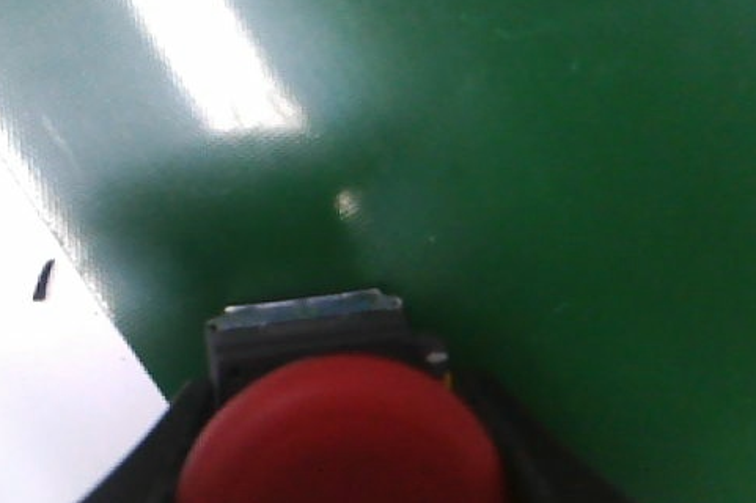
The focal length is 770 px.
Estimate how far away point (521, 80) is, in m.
0.153
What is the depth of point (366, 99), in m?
0.151
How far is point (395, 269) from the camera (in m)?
0.155
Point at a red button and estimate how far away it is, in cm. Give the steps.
Location: (341, 497)
Edges: (179, 488), (503, 488)
Apparent span = 503 - 179 = 324 px
True span ≈ 3.6 cm
Depth = focal length * true span / apparent span = 770 * 3.6 / 324 = 8.6 cm
